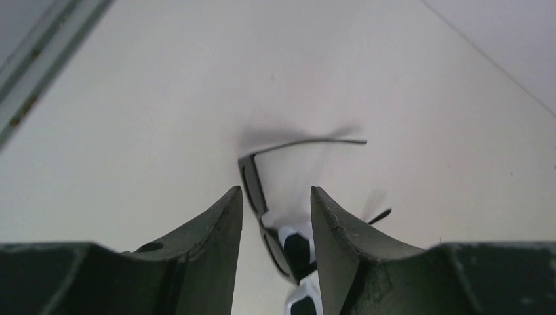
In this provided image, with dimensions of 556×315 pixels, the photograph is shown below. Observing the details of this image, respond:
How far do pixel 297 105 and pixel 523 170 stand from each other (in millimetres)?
381

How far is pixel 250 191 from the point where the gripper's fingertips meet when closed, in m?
0.162

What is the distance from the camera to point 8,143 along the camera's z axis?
0.849ft

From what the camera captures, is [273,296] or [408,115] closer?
[273,296]

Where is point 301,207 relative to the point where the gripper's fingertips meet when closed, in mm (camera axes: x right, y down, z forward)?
(27, 38, 183)

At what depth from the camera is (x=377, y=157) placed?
364 millimetres

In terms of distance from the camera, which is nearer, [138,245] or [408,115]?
[138,245]

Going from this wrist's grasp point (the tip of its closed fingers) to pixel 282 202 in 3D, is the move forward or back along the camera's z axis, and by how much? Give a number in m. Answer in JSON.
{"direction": "forward", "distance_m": 0.177}

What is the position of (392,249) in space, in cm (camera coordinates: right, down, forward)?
(2.7, 2.1, 6.8)

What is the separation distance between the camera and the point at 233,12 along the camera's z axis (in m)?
0.319

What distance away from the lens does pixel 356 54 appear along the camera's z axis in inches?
14.22

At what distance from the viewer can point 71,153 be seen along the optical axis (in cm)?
27.1

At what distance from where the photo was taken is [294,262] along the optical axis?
0.317 meters

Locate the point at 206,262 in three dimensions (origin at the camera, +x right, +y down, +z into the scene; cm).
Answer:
(-1.9, 2.6, 7.2)

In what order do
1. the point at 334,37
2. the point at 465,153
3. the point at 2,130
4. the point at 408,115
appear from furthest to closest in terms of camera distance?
the point at 465,153, the point at 408,115, the point at 334,37, the point at 2,130

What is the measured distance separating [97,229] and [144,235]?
4.4cm

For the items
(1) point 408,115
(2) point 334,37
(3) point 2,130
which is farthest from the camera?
(1) point 408,115

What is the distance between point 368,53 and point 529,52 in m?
0.232

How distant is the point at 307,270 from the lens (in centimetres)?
32.0

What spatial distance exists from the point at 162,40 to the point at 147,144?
112 millimetres

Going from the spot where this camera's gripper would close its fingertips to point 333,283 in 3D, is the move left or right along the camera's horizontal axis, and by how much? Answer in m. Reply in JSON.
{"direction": "right", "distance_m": 0.018}

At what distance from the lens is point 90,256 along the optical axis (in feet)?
0.111

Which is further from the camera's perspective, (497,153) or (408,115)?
(497,153)

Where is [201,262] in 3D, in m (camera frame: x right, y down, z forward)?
(-0.019, 0.025, 0.068)

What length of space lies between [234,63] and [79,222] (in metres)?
0.226

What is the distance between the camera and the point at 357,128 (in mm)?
357

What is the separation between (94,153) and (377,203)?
326 mm
